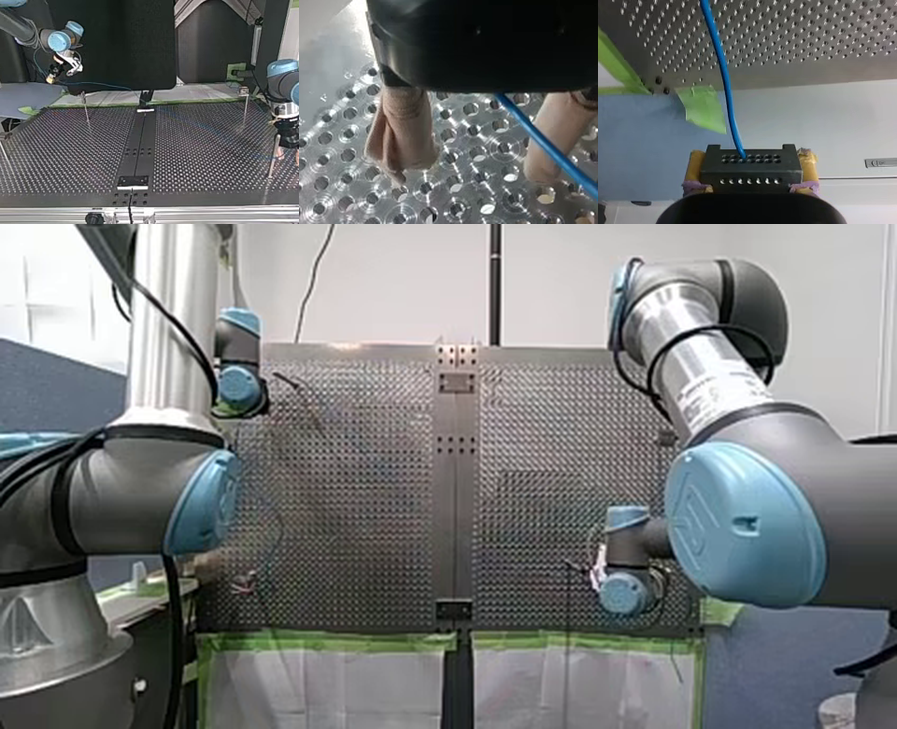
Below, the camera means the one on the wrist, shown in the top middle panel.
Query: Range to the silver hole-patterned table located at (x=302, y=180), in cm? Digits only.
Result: 21.2
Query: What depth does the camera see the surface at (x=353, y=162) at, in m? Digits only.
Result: 0.212
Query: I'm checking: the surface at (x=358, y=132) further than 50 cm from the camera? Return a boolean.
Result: False
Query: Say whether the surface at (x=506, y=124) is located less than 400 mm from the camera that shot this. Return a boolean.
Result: True
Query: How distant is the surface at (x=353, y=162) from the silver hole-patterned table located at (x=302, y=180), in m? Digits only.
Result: 0.029
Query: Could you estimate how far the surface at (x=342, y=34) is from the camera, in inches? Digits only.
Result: 10.7
